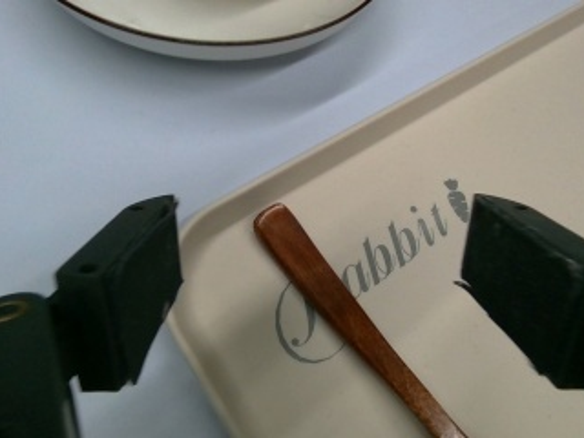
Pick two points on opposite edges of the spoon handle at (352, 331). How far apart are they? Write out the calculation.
Actual span ≈ 1.2 cm
Edge pixels: (343, 339), (369, 319)
Span in pixels = √((369 − 343)² + (339 − 319)²) = 33 px
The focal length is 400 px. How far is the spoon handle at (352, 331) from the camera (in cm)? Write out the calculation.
Depth = focal length × actual span / span in pixels = 400 × 1.2 / 33 = 14.5 cm
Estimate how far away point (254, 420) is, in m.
0.129
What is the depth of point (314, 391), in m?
0.136
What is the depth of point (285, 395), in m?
0.134
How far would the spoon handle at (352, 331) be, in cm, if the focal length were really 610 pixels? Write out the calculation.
Depth = focal length × actual span / span in pixels = 610 × 1.2 / 33 = 22.2 cm
